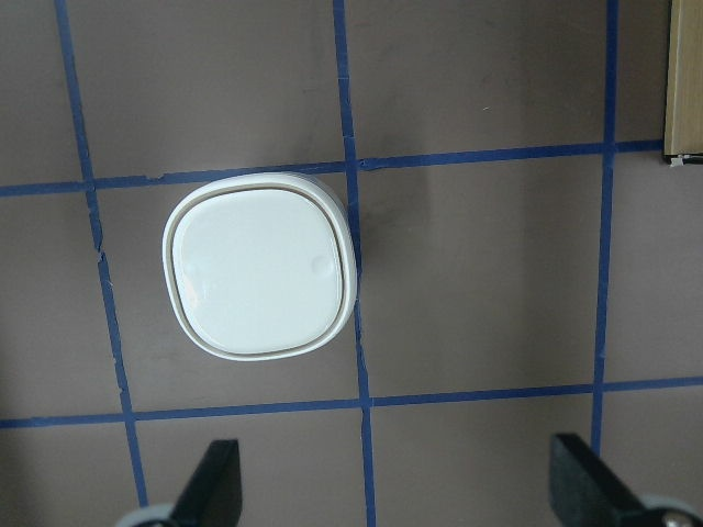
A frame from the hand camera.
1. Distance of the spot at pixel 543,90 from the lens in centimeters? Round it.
That's 45 cm.
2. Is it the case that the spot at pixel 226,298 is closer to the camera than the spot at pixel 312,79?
yes
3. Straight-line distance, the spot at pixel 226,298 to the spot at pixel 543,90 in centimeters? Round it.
Roughly 33 cm.
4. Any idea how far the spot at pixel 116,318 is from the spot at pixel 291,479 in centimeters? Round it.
Best guess: 24 cm.
